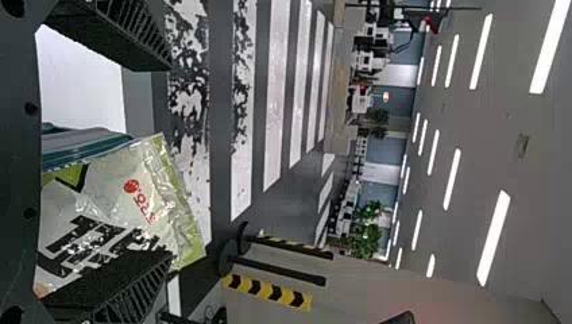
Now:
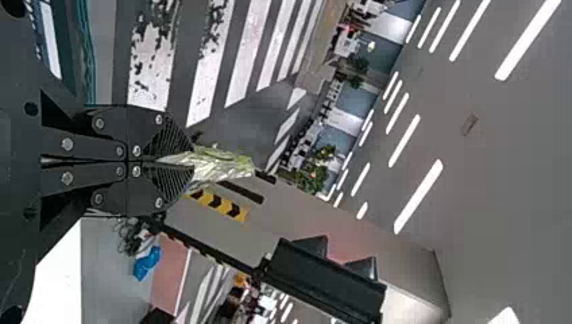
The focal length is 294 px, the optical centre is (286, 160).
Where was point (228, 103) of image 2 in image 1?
[266, 186]
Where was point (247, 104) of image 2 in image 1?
[284, 182]
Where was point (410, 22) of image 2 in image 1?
[416, 65]
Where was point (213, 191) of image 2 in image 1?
[270, 281]
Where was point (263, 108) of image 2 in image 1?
[300, 182]
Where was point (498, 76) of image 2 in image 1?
[533, 90]
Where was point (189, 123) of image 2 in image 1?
[233, 216]
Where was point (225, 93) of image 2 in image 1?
[262, 178]
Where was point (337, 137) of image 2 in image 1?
[378, 190]
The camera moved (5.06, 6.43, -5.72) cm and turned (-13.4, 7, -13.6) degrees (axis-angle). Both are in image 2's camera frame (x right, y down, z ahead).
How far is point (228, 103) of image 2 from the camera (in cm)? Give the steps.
Match in image 1: (266, 186)
Lens distortion: small
With the camera's turn undone = (266, 186) rotated by (13.4, -7, 13.6) degrees = (232, 107)
Parallax in x = 232 − 228 = 4 px, too small to triangulate
Depth by eye ≈ 329.9 cm
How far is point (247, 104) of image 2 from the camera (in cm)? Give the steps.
Match in image 1: (284, 182)
Lens distortion: small
With the camera's turn undone = (284, 182) rotated by (13.4, -7, 13.6) degrees = (251, 108)
Parallax in x = 251 − 247 = 4 px, too small to triangulate
Depth by eye ≈ 394.7 cm
